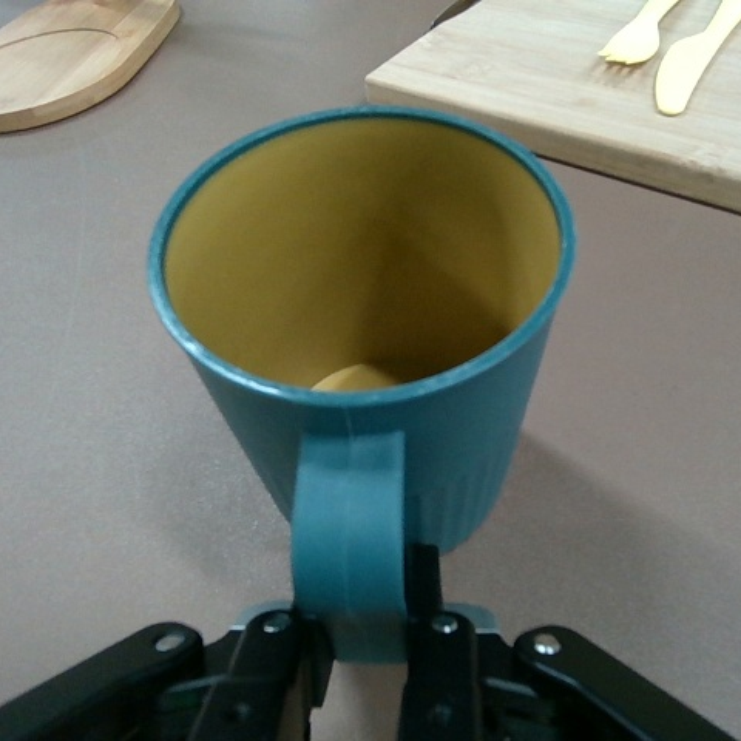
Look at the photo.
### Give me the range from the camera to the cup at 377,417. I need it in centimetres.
9.5 cm

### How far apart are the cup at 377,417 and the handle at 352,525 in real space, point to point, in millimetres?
17 mm

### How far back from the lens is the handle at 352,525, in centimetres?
9.2 cm

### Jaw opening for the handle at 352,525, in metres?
0.017 m

